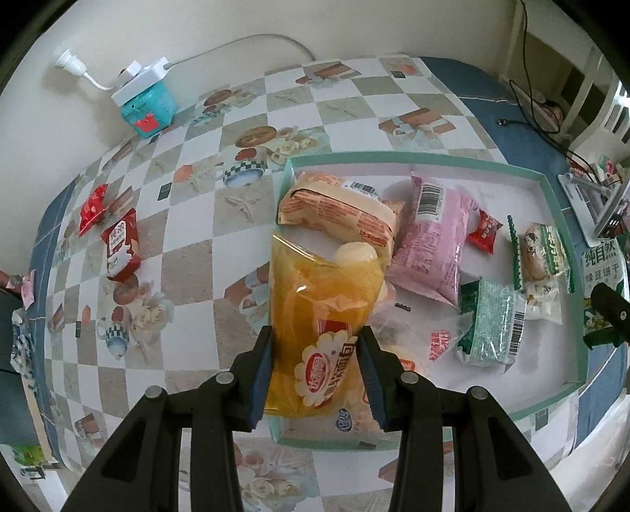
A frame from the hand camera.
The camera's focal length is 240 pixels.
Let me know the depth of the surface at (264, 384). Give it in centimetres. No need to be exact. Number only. 9
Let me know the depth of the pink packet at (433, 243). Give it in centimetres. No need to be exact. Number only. 15
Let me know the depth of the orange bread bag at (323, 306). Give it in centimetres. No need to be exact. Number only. 10
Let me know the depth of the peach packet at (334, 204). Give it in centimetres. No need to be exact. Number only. 16
